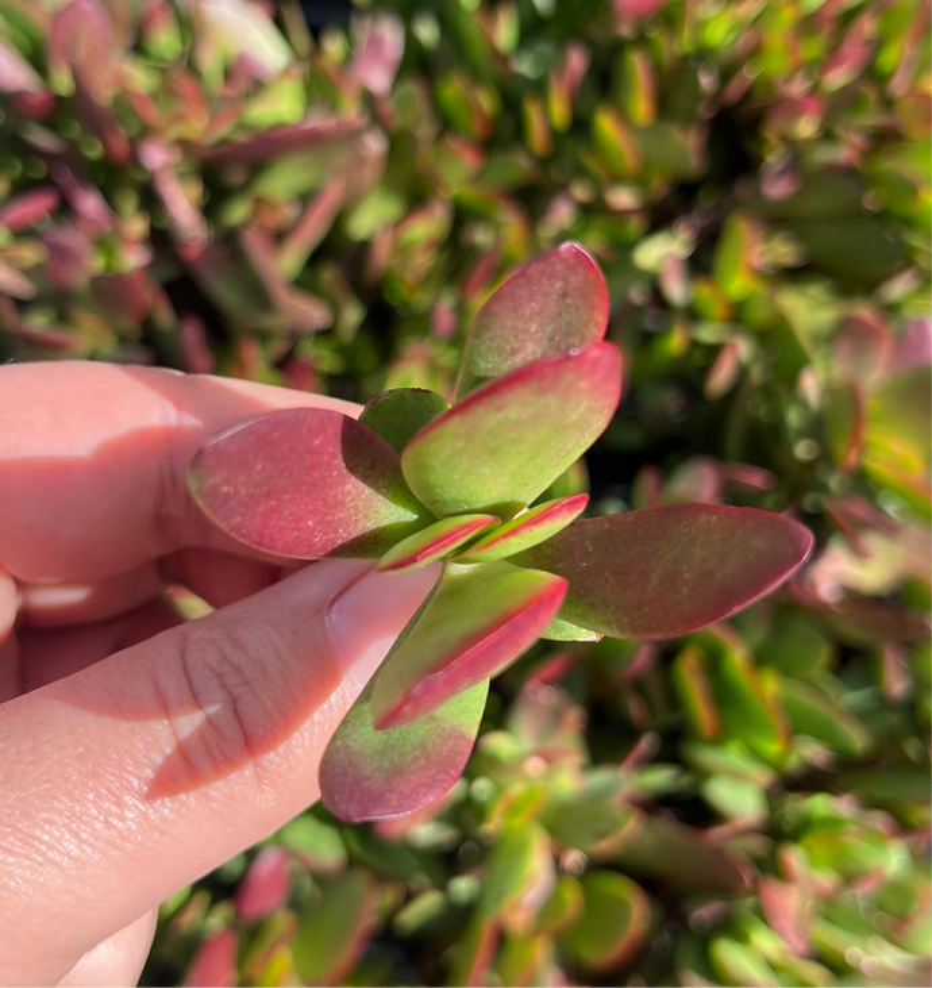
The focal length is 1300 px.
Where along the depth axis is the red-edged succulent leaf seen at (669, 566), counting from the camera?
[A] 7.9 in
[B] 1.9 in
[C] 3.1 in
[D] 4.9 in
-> [D] 4.9 in
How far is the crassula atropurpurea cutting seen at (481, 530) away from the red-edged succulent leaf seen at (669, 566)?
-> 0.7 in.
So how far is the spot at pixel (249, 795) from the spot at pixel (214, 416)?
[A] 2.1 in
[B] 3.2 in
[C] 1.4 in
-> [A] 2.1 in
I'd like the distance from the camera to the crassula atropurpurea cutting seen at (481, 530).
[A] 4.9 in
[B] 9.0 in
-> [A] 4.9 in
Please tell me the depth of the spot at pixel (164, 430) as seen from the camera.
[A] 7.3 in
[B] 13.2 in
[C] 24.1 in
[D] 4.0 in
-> [A] 7.3 in
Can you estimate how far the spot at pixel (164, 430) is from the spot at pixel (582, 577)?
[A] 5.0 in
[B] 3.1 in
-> [B] 3.1 in
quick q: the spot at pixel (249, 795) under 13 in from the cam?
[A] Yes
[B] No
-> [A] Yes
